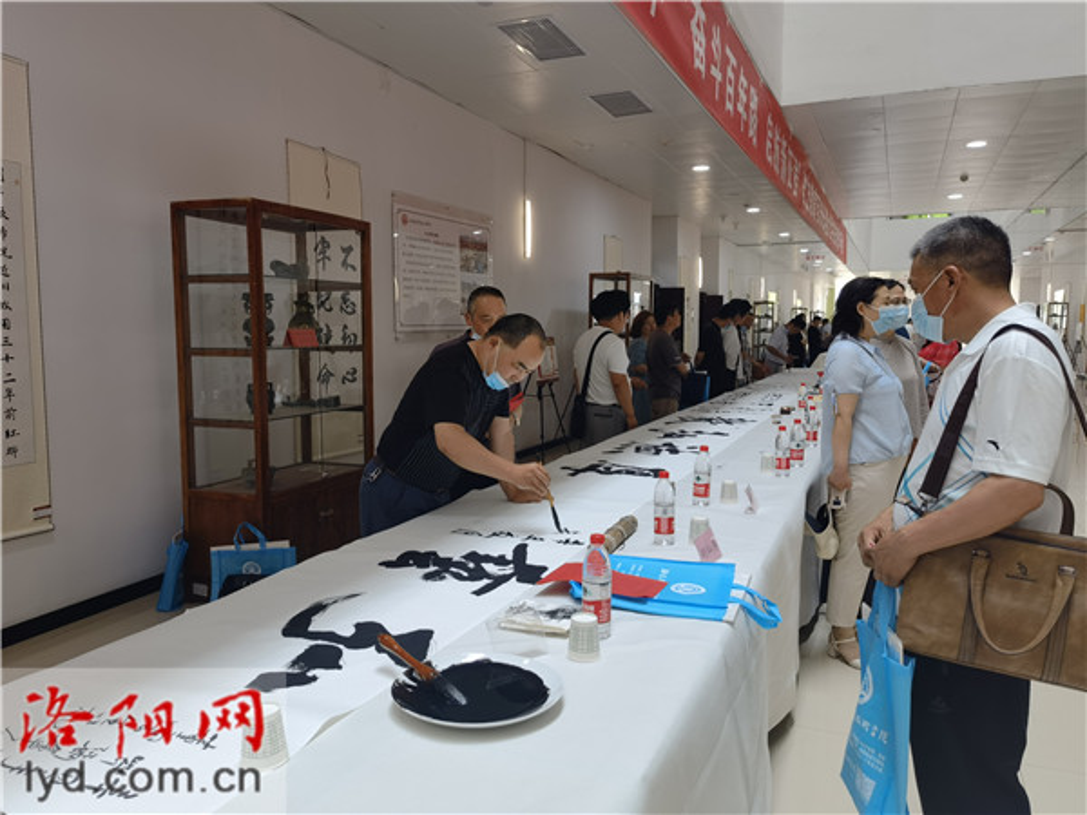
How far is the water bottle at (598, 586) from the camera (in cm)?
188.1
